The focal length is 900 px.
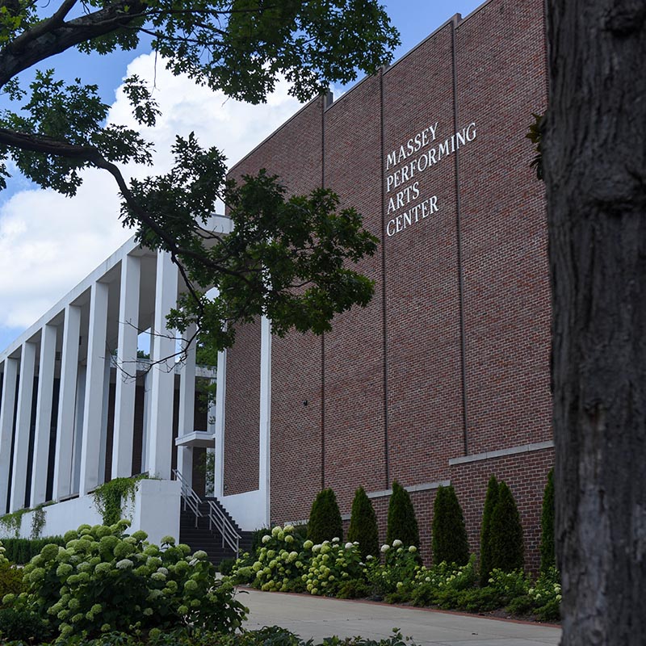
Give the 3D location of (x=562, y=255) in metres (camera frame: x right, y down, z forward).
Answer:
(0.69, -0.20, 2.62)

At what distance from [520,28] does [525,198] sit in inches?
148

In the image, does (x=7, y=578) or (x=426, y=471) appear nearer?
(x=7, y=578)

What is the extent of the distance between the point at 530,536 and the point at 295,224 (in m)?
7.35

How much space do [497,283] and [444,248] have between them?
198 cm

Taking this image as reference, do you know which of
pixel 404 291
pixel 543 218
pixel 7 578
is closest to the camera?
pixel 7 578

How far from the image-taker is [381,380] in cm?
2117

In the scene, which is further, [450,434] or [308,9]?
[450,434]

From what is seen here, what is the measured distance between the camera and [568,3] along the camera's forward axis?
2709 mm

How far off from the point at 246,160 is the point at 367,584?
16.6 metres

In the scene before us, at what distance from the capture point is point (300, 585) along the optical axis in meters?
16.6

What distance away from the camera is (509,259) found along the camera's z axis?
60.0ft

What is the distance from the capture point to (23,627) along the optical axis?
27.0ft

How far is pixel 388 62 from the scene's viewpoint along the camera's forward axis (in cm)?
1162

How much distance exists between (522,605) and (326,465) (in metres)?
10.8

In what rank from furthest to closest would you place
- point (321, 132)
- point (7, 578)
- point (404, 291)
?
point (321, 132), point (404, 291), point (7, 578)

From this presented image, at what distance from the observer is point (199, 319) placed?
12477 millimetres

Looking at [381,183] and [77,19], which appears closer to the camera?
[77,19]

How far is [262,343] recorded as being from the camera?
2620 cm

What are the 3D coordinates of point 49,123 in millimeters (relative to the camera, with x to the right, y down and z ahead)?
(-3576, -2615, 11836)

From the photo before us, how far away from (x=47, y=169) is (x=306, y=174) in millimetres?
13654

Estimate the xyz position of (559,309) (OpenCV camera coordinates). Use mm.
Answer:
(677, -38, 2594)

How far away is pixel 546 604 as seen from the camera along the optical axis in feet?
38.3
